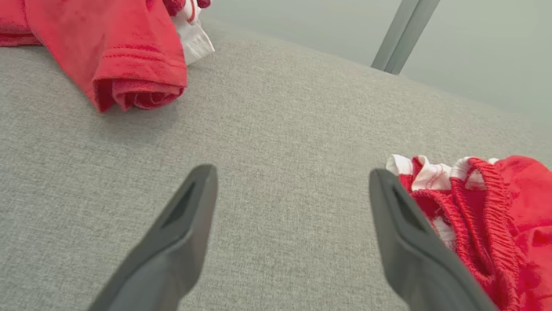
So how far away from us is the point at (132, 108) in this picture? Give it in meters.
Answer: Roughly 0.257 meters.
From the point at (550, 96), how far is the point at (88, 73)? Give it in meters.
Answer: Roughly 0.893 meters.
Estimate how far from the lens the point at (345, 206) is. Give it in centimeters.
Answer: Roughly 24.8 centimeters.
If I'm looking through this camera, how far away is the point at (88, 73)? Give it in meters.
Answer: Roughly 0.235 meters.
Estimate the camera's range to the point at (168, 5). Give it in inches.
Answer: Roughly 9.8 inches.
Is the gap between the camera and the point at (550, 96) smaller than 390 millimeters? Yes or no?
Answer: No.
